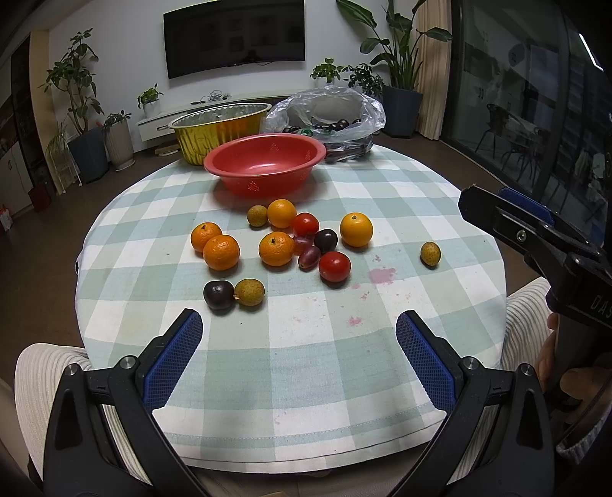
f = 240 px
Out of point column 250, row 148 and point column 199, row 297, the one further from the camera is point column 250, row 148.
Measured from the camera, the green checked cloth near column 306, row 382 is 158 millimetres away.
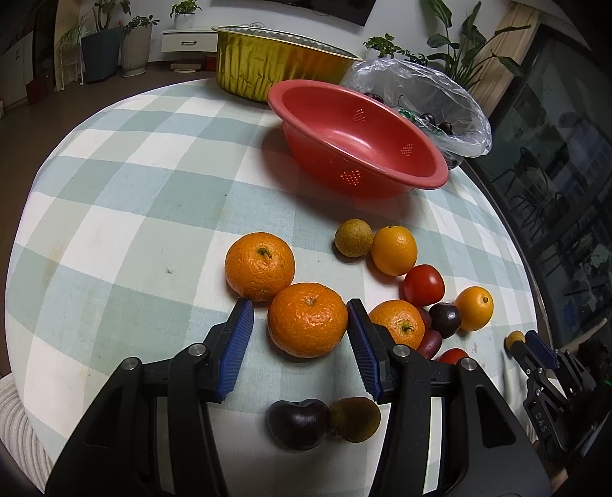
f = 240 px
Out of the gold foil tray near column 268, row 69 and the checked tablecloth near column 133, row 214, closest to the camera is the checked tablecloth.
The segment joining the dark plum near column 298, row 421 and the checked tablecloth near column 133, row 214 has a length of 164 millimetres.
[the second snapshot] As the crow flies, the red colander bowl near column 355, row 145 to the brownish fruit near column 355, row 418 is 289 millimetres.
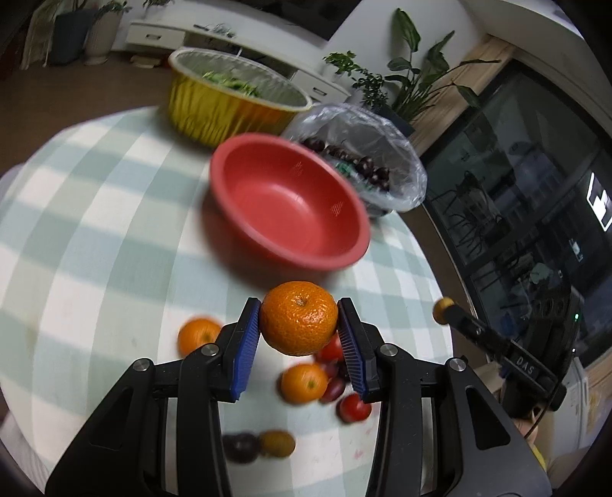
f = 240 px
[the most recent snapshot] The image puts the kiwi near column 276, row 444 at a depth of 125 millimetres.
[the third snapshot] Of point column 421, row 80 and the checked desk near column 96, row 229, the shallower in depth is the checked desk near column 96, row 229.
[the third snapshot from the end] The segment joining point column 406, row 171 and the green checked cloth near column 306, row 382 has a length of 434 millimetres.
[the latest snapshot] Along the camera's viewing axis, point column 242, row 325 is 96 millimetres out.
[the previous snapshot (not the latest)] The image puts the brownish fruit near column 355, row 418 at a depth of 88 millimetres.
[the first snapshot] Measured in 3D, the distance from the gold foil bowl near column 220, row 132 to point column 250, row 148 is 71 millimetres.
